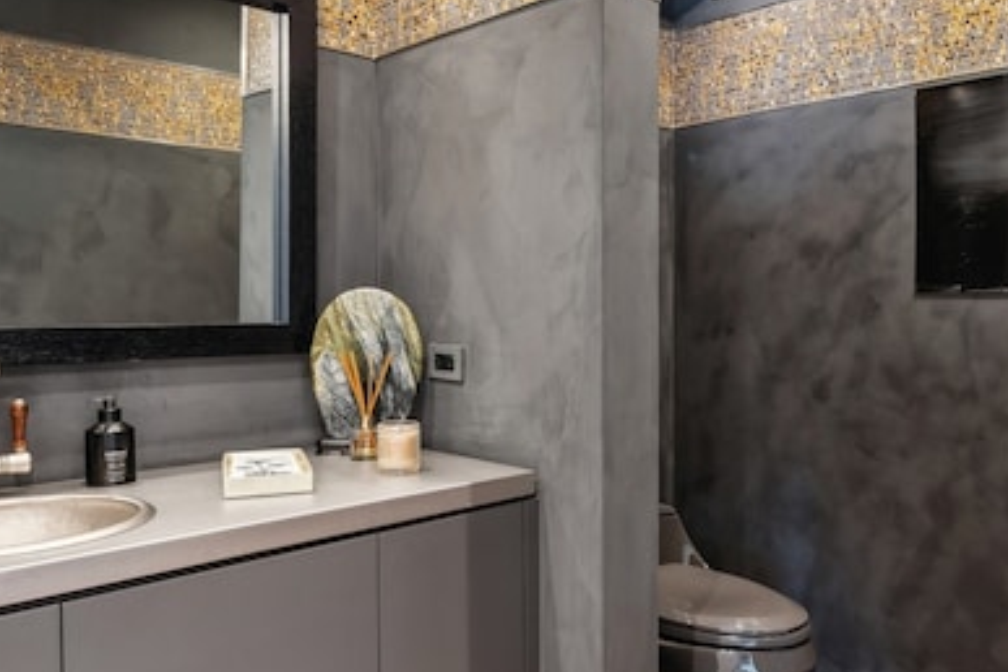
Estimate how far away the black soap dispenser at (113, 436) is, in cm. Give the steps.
Edge pixels: (111, 396), (110, 487)
True span ≈ 16.9 cm
Apparent span = √((111 - 110)² + (487 - 396)²) = 91 px
Focal length ≈ 860 px
Distance from the camera = focal length × true span / apparent span = 860 × 16.9 / 91 = 159.7 cm
